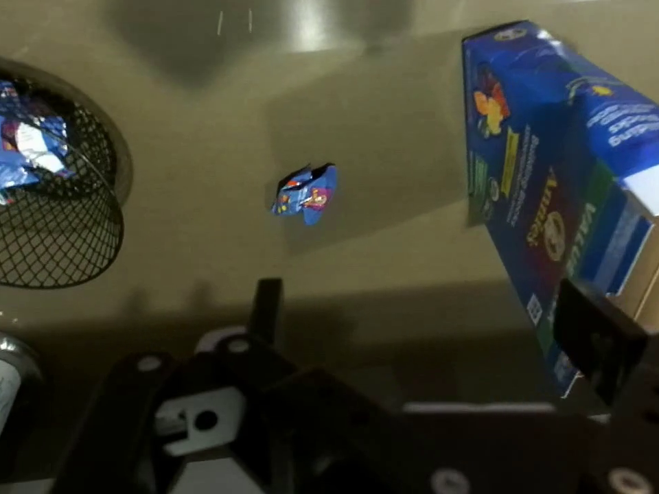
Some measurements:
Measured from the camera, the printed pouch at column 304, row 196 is 49 cm away.
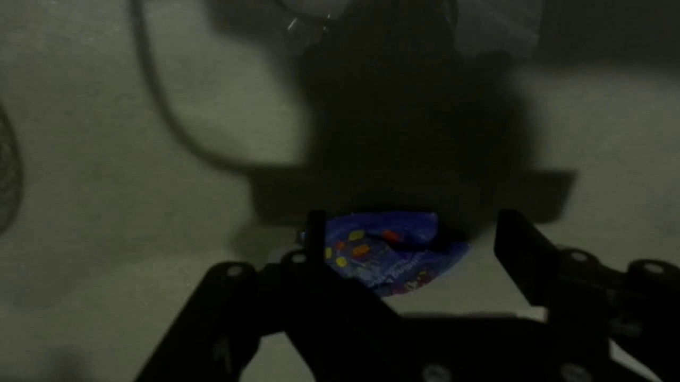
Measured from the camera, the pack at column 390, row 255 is 18 cm away.
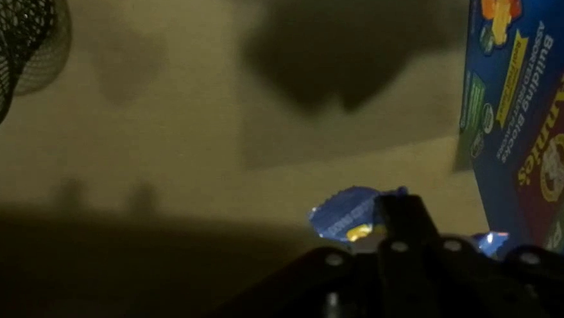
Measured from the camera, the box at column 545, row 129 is 26 cm away.
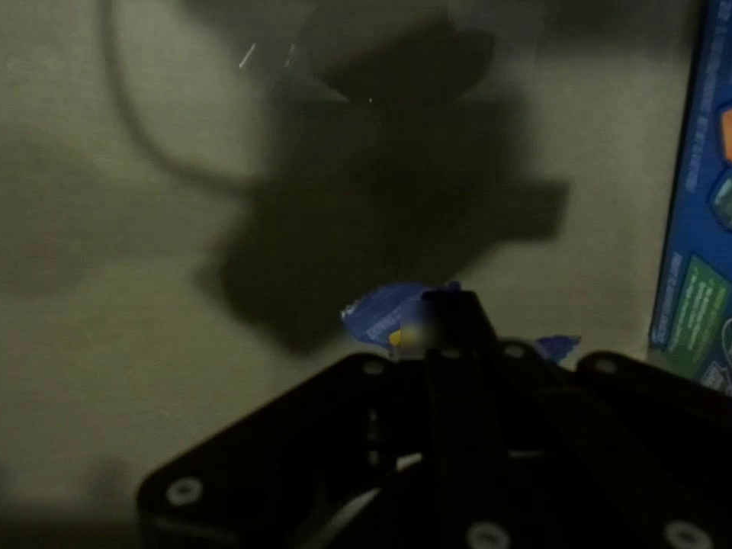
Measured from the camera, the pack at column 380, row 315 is 18 cm away.
